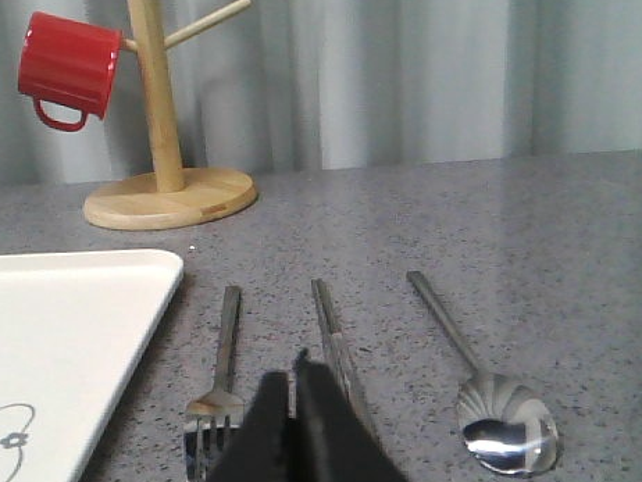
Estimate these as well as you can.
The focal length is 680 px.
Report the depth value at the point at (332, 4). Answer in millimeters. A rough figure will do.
605 mm
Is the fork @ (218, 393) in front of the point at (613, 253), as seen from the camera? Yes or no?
Yes
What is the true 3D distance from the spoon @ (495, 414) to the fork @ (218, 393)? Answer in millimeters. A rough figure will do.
115 mm
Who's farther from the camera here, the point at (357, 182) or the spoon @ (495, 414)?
The point at (357, 182)
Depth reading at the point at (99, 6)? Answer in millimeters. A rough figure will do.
617 mm
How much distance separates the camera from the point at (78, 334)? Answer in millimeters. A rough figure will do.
372 mm
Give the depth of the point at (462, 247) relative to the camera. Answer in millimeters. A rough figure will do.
463 mm
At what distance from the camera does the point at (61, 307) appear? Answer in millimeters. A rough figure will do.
404 mm
